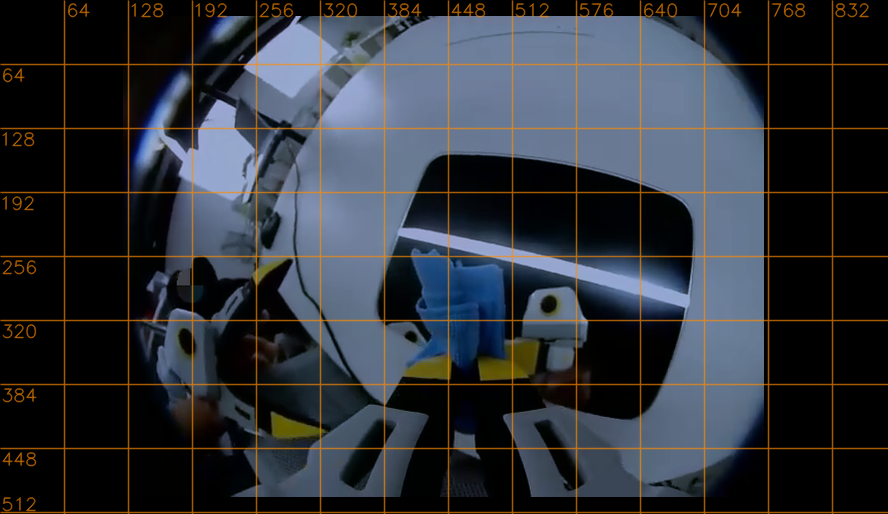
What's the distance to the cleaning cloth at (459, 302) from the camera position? 3.9 inches
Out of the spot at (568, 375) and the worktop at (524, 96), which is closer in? the spot at (568, 375)
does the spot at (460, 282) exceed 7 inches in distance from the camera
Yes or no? no
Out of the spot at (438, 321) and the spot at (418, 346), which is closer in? the spot at (438, 321)
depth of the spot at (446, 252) 6.2 inches
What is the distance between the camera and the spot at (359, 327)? 7.3 inches
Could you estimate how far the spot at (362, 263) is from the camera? 7.9 inches
